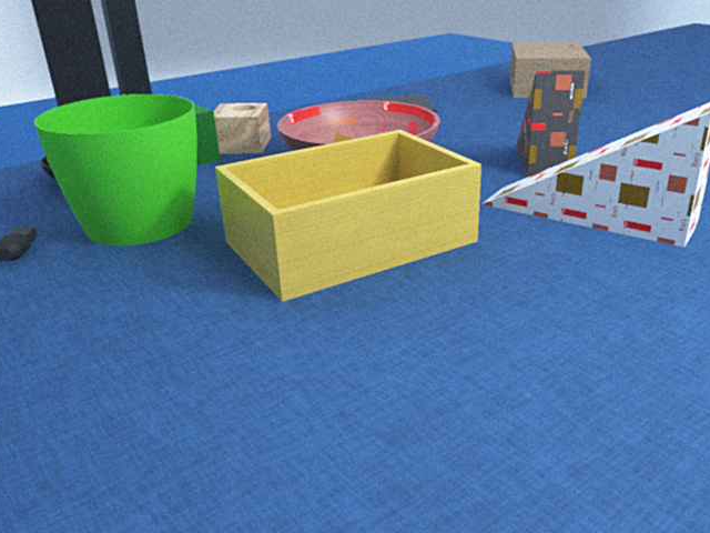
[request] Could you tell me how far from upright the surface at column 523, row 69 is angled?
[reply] 0°.
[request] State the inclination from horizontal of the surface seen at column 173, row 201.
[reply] 78°.
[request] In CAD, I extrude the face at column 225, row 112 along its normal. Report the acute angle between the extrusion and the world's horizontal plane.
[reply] 89°.
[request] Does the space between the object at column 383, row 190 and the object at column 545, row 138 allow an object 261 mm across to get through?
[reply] No.
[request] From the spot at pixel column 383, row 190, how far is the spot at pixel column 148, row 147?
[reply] 194 mm.
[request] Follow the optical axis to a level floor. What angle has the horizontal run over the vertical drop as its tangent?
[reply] 62°.
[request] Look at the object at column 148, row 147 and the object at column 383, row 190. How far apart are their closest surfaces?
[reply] 37 mm.
